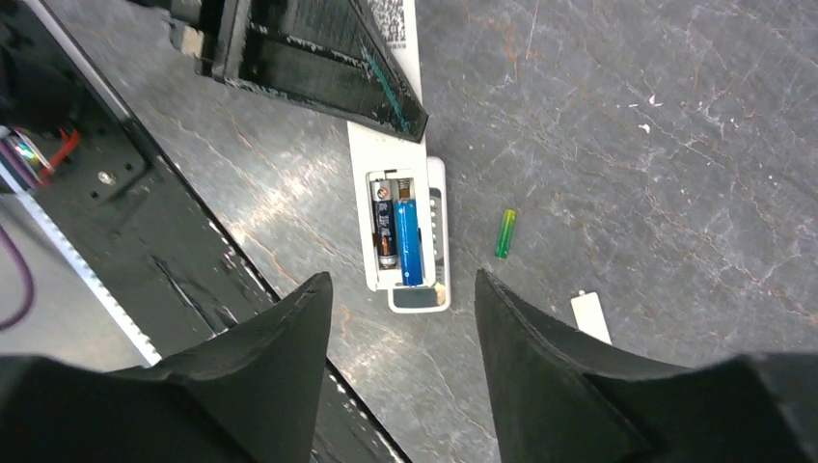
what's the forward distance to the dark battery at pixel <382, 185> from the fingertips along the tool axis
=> Still 6.1 centimetres.
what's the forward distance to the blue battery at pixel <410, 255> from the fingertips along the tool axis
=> Still 4.0 centimetres.
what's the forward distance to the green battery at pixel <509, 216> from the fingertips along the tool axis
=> Still 15.9 centimetres.
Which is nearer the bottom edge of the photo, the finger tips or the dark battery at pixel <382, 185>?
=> The finger tips are nearer the bottom of the photo than the dark battery at pixel <382, 185>.
